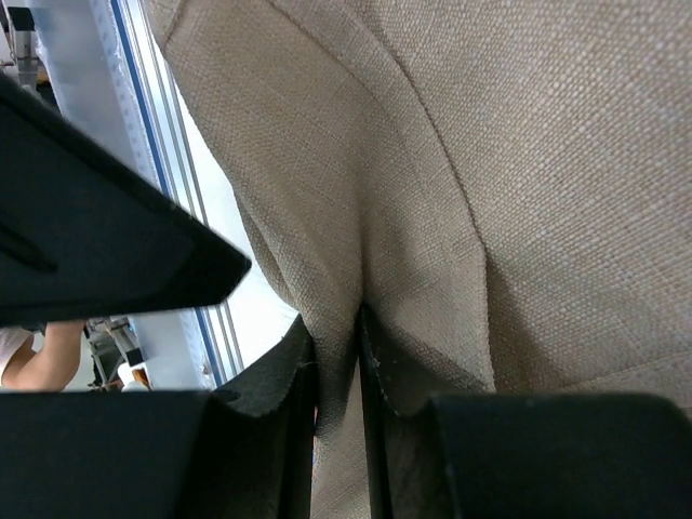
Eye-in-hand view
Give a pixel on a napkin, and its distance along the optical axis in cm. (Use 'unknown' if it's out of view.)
<507, 163>, 9.0 cm

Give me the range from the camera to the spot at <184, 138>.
About 25.2 cm

